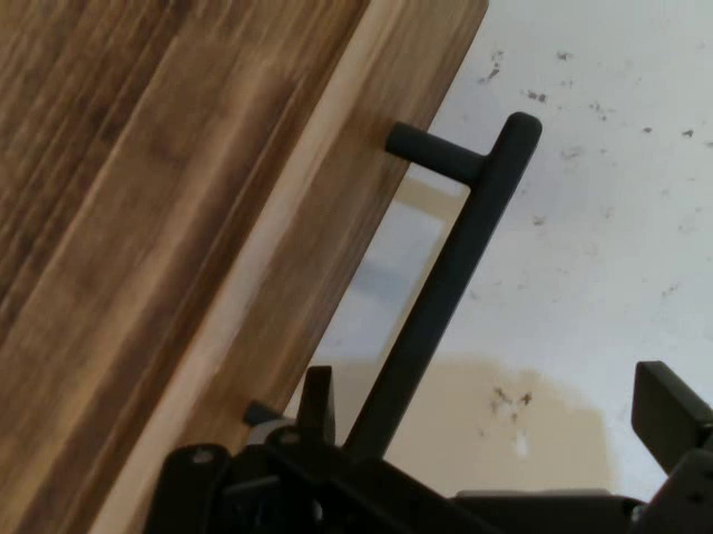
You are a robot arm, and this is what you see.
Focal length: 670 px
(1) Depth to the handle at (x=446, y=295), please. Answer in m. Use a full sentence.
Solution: In this image, the depth of the handle at (x=446, y=295) is roughly 0.257 m.
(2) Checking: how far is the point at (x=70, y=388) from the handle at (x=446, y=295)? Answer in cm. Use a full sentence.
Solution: The point at (x=70, y=388) and the handle at (x=446, y=295) are 13.4 cm apart.
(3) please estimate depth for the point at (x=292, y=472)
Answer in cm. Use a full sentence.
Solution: From the viewpoint of this photo, the point at (x=292, y=472) is 11.7 cm away.
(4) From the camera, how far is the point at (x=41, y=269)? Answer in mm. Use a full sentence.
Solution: The point at (x=41, y=269) sits 219 mm from the camera.
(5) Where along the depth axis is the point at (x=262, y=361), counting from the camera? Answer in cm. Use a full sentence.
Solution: The point at (x=262, y=361) appears at a camera distance of 26.0 cm.
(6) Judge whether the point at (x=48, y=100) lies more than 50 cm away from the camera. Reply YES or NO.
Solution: NO
